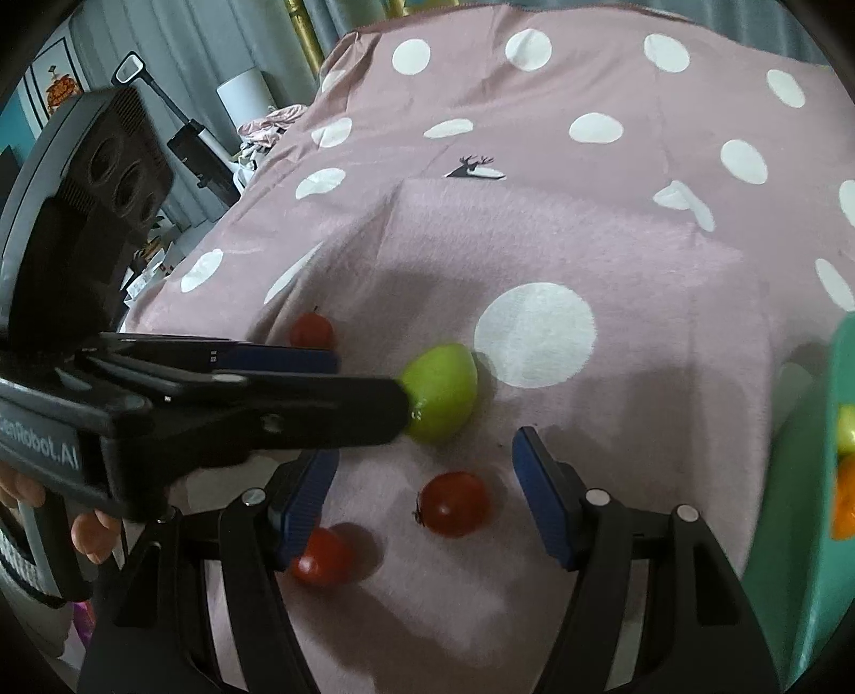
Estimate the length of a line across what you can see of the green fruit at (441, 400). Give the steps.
Actual span ≈ 4.1 cm
Edge pixels: (433, 347), (447, 438)
Span in the image = sqrt((447 - 433)^2 + (438 - 347)^2) = 92 px
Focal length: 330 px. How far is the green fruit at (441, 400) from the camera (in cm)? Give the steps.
Depth = focal length * actual span / span in the image = 330 * 4.1 / 92 = 14.7 cm
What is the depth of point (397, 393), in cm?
8.5
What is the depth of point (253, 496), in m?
0.072
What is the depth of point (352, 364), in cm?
19.3
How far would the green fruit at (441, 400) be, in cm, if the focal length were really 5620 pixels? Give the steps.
Depth = focal length * actual span / span in the image = 5620 * 4.1 / 92 = 250.5 cm
